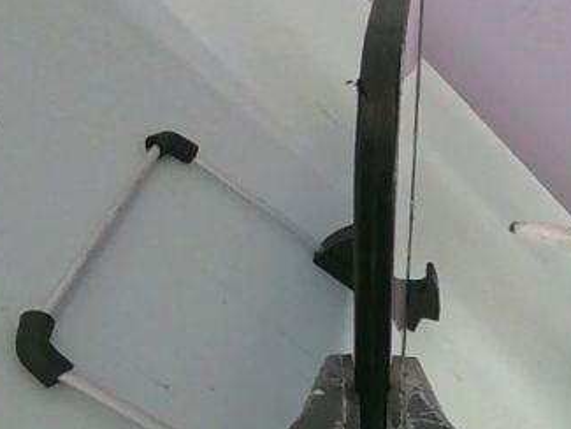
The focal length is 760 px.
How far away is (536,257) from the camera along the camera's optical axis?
597 millimetres

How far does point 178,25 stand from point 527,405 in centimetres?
30.7

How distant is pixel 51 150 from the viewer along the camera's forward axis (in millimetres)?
329

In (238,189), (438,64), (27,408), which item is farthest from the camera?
(438,64)

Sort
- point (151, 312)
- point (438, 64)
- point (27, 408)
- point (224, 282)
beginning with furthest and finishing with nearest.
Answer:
1. point (438, 64)
2. point (224, 282)
3. point (151, 312)
4. point (27, 408)

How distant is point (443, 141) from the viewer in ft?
2.06

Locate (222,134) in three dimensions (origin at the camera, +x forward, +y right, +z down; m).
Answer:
(0.416, -0.032, -0.042)

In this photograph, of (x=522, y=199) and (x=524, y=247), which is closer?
(x=524, y=247)

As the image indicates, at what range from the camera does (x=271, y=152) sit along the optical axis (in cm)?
43.7

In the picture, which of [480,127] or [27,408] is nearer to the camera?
[27,408]

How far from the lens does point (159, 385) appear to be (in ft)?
0.92

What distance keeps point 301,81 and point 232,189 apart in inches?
6.11

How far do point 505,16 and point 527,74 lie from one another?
0.193 feet

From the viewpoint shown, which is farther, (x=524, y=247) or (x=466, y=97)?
(x=466, y=97)

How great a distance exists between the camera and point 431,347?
0.41 metres

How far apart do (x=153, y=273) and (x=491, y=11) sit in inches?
20.32

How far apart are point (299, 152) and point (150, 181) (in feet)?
0.41

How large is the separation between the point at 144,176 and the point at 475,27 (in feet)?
1.55

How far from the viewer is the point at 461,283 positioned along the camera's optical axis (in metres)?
0.48

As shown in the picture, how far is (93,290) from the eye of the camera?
0.961 ft

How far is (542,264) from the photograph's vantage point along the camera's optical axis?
59.4 cm

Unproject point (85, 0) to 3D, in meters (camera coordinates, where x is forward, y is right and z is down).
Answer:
(0.415, -0.101, -0.109)

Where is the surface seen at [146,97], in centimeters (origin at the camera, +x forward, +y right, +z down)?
(39.6, -6.7, -5.7)
